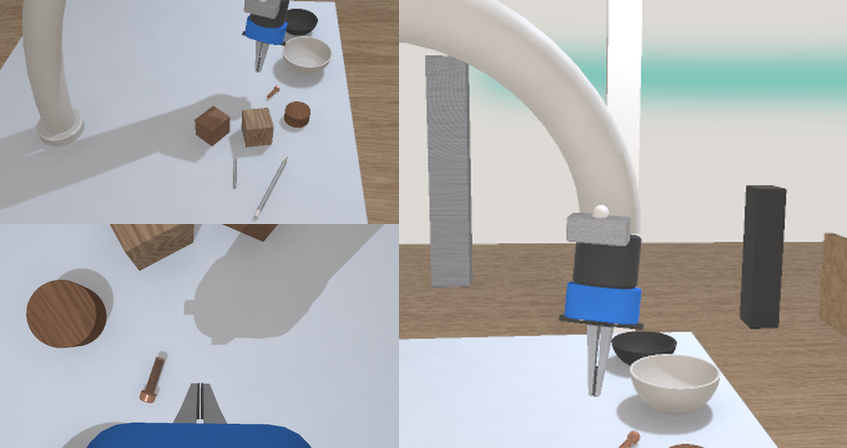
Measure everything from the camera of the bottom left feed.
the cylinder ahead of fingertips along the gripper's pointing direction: 35 mm
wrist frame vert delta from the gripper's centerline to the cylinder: 42 mm up
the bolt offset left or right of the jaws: 38 mm left
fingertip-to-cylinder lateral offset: 96 mm left
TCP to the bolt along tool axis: 43 mm
